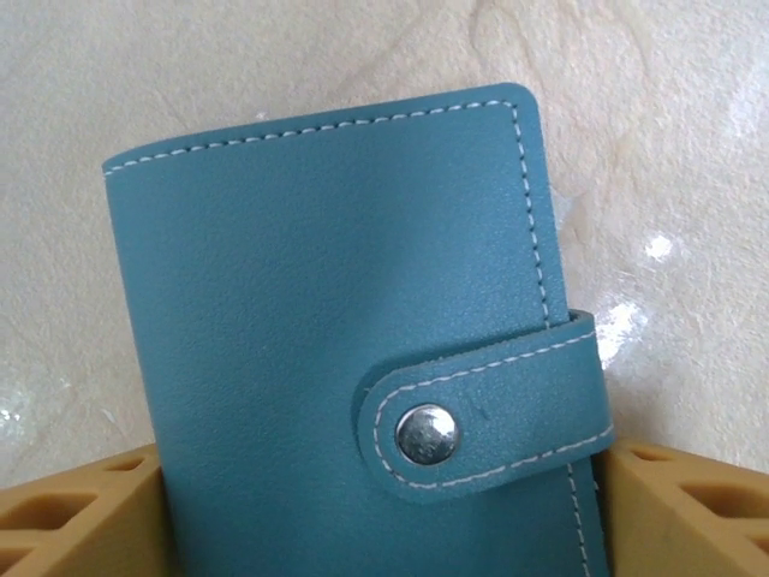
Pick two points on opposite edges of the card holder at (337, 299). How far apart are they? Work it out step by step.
Physical size: about 7.1 cm
Opposite edges: (147, 399), (594, 321)
Apparent size = sqrt((594 - 147)^2 + (399 - 321)^2) = 454 px
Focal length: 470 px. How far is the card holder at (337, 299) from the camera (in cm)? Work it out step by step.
Depth = focal length * physical size / apparent size = 470 * 7.1 / 454 = 7.4 cm
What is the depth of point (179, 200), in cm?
7.1
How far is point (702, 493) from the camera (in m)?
0.068
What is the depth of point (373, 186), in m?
0.072
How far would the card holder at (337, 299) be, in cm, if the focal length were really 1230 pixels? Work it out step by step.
Depth = focal length * physical size / apparent size = 1230 * 7.1 / 454 = 19.2 cm
